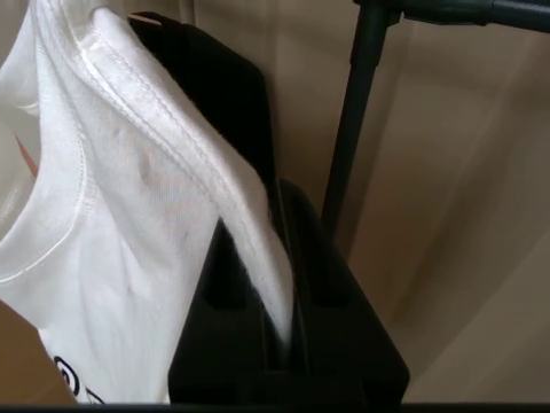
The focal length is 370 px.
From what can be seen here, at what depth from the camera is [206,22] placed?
636mm

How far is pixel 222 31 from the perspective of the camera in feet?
2.07

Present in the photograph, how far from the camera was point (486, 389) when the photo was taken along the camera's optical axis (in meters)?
0.81

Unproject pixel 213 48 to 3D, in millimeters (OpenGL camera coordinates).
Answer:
(-96, 243, -556)

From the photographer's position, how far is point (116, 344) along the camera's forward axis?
19.8 cm

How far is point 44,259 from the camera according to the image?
0.681 feet

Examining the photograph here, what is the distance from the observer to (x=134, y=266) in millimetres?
172

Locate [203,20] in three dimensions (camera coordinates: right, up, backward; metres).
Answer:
(-0.128, 0.331, -0.636)

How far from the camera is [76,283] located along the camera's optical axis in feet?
0.68

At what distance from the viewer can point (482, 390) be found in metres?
0.82

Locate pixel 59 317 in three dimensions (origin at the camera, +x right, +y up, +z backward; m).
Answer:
(-0.140, -0.072, -0.221)

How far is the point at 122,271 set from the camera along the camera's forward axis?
18.0cm
